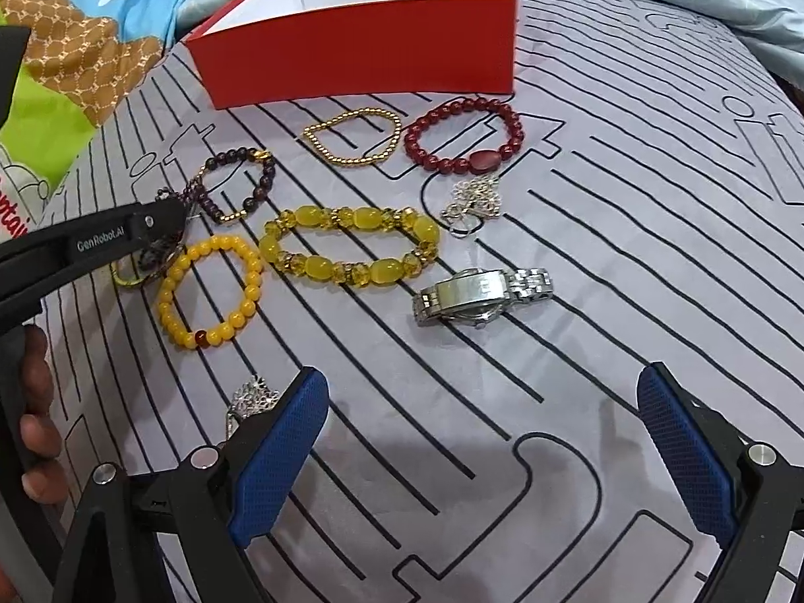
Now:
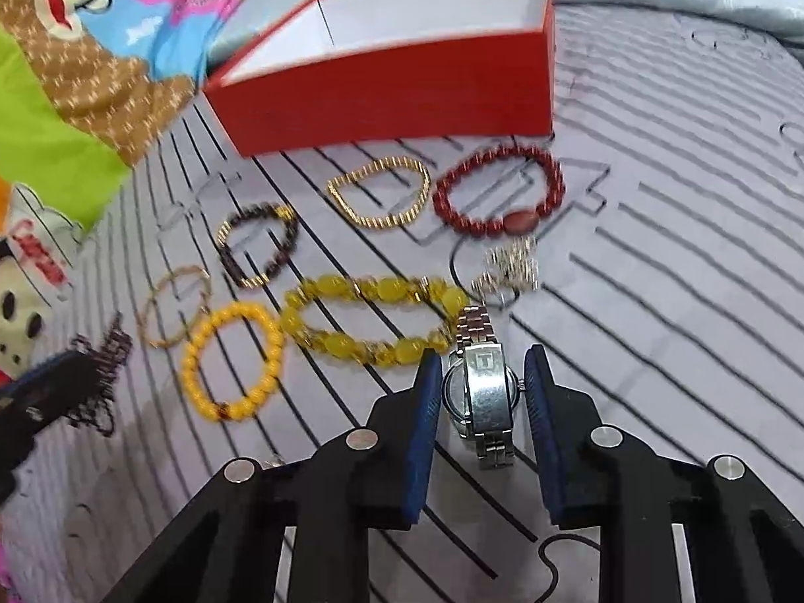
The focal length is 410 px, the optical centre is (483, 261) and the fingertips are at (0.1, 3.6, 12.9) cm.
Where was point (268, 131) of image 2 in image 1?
[244, 83]
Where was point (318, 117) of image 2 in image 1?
[292, 71]
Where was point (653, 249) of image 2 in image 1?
[604, 189]
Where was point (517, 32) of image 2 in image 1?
out of view
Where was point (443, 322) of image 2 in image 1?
[416, 246]
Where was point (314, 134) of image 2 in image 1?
[288, 87]
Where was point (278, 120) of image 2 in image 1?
[253, 73]
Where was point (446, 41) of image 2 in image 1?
[417, 5]
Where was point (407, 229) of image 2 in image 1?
[379, 167]
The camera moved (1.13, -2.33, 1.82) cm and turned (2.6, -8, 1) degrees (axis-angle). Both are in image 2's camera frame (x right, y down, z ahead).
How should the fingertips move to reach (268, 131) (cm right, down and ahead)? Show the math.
Match in image 1: (244, 83)
Lens distortion: too large to triangulate
Depth ≈ 24.1 cm
Right of the camera ≈ -14.6 cm
Down from the camera ≈ -8.8 cm
Offset = (right, down, depth) - fingertips = (-14.6, -8.8, 24.1) - (0.1, 3.6, 12.9) = (-14.7, -12.4, 11.2) cm
Between the fingers? no
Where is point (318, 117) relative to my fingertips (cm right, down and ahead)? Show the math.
Match in image 1: (292, 71)
Lens distortion: too large to triangulate
Depth ≈ 22.7 cm
Right of the camera ≈ -10.2 cm
Down from the camera ≈ -8.9 cm
Offset = (right, down, depth) - fingertips = (-10.2, -8.9, 22.7) - (0.1, 3.6, 12.9) = (-10.3, -12.5, 9.8) cm
Between the fingers? no
